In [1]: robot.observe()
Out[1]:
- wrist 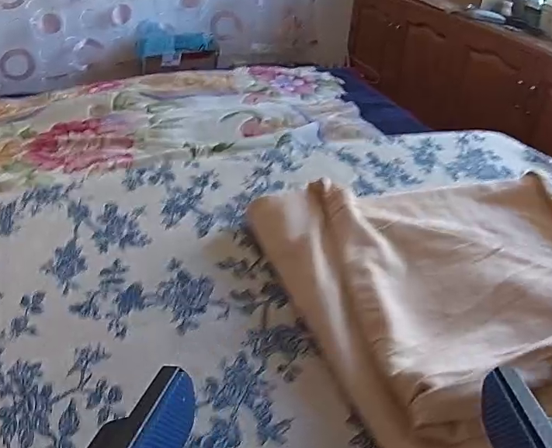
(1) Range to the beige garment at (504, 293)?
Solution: about 25.7 centimeters
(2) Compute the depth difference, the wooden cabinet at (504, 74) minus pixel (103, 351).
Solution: about 118.8 centimeters
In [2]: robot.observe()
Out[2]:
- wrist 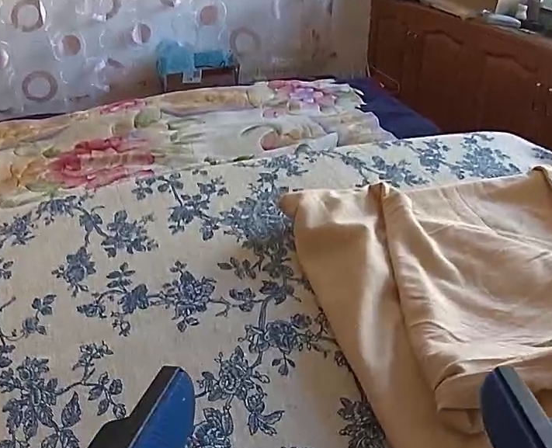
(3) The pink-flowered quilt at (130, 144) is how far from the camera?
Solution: about 110.4 centimeters
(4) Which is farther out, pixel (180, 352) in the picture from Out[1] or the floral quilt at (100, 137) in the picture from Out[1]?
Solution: the floral quilt at (100, 137) in the picture from Out[1]
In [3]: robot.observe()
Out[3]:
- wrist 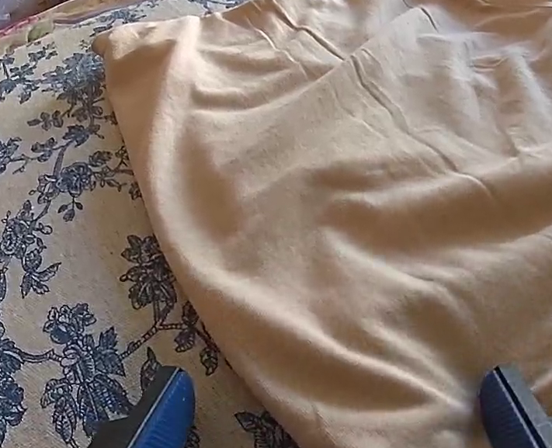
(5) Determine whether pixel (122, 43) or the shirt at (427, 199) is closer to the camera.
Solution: the shirt at (427, 199)
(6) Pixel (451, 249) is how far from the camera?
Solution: about 12.8 centimeters
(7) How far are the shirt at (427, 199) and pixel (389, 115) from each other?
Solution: about 5.0 centimeters
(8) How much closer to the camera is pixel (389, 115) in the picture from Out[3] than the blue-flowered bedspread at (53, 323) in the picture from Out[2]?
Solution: 6.8 centimeters
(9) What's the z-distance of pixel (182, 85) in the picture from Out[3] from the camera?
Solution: about 19.9 centimeters
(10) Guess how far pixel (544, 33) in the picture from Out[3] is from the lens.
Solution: about 21.1 centimeters
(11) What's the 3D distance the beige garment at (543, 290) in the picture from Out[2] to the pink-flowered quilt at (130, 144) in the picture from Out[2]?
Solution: about 102.6 centimeters
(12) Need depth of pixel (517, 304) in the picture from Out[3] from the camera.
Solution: about 11.2 centimeters
